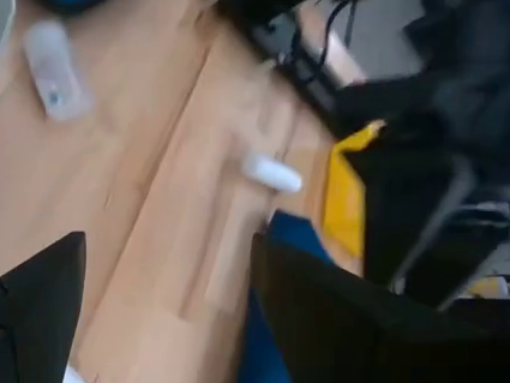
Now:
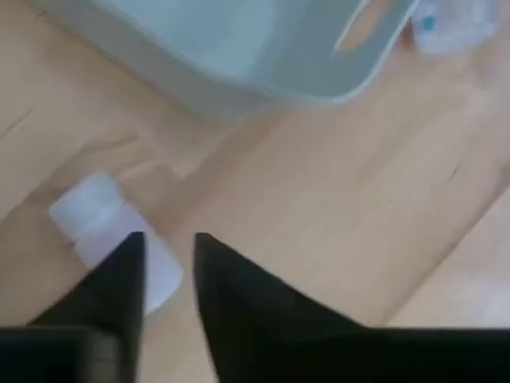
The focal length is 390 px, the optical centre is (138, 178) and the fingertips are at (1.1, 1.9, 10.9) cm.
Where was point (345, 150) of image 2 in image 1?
[15, 207]
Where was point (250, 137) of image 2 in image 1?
out of view
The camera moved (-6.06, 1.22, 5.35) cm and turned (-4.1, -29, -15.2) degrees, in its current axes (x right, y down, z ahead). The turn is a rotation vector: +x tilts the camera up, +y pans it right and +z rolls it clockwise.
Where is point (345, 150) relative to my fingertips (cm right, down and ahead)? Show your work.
Same point in image 1: (15, 207)
Lens distortion: small
Corrected for the turn = (15, 207) rotated by (4.1, 29, 15.2) degrees = (216, 172)
Disparity in x = 216 - 345 = -129 px
Pixels from centre = 216 - 138 = 78 px
Depth = (focal length * move right - pixels from centre * move ahead) / disparity = (390 * (-6.06) - 78 * 5.35) / (-129) = (-2363.4 - 417.3) / (-129) = -2780.7 / (-129) = 21.6 cm
Right of the camera = (x - centre x) * depth / focal length = (345 - 138) * 21.6 / 390 = 11.5 cm
Down from the camera = (y - centre y) * depth / focal length = (150 - 178) * 21.6 / 390 = -1.6 cm
Offset = (right, down, depth) - fingertips = (11.5, -1.6, 21.6) - (1.1, 1.9, 10.9) = (10.4, -3.5, 10.7) cm
Between the fingers? no
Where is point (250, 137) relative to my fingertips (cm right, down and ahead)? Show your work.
Same point in image 1: out of view, so can't triangulate
Depth: about 20.2 cm
Right of the camera = (x - centre x) * depth / focal length = (250 - 138) * 20.2 / 390 = 5.8 cm
Down from the camera = (y - centre y) * depth / focal length = (137 - 178) * 20.2 / 390 = -2.1 cm
Offset = (right, down, depth) - fingertips = (5.8, -2.1, 20.2) - (1.1, 1.9, 10.9) = (4.7, -4.0, 9.3) cm
Between the fingers? no
